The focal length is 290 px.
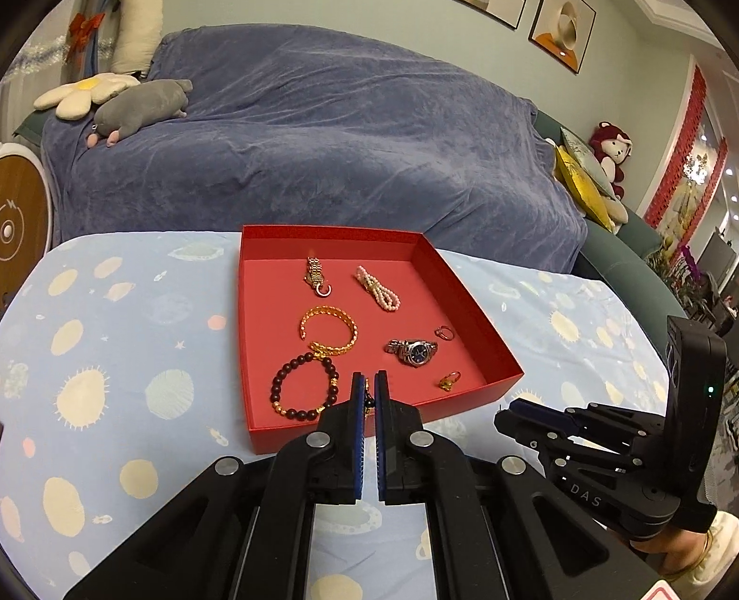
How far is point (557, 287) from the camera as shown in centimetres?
51.1

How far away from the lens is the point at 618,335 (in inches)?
18.14

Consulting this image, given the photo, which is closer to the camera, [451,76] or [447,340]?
[447,340]

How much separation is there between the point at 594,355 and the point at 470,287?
253mm

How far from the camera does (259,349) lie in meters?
0.251

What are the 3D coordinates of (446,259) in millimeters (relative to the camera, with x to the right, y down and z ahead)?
(122, -65, 451)

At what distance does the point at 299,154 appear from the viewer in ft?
2.427

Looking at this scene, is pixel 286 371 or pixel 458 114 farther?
pixel 458 114

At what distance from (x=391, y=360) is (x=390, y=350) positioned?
0.43 inches

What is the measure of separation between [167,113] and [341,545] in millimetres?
1278

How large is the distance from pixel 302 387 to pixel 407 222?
28.76 inches

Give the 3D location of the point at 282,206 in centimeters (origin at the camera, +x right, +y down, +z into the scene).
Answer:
(-24.6, -26.7, 77.8)

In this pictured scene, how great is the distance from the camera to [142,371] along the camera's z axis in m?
0.196

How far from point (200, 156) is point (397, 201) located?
596 mm

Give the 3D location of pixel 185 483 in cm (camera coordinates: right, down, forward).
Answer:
(-13.1, 12.8, 14.7)

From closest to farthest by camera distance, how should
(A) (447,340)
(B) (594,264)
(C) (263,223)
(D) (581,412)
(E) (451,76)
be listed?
1. (D) (581,412)
2. (A) (447,340)
3. (C) (263,223)
4. (B) (594,264)
5. (E) (451,76)

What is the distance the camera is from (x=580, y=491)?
0.296 ft

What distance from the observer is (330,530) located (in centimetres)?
15.4

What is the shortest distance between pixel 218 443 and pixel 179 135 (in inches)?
35.92

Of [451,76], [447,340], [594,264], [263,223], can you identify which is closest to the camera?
[447,340]

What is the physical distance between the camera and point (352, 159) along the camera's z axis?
2.573 feet

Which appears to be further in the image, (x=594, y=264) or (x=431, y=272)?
(x=594, y=264)

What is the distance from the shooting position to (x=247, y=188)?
0.731 meters
